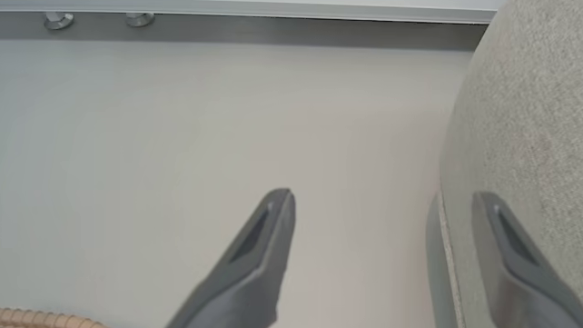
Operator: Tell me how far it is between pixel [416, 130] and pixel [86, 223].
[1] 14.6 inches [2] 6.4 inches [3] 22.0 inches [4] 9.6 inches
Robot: [1] 14.6 inches
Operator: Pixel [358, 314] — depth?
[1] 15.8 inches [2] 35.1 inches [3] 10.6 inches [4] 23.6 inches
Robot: [1] 15.8 inches
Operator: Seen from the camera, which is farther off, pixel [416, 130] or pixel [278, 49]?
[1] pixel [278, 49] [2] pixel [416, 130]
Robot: [1] pixel [278, 49]
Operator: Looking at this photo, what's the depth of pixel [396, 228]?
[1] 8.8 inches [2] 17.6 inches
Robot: [2] 17.6 inches
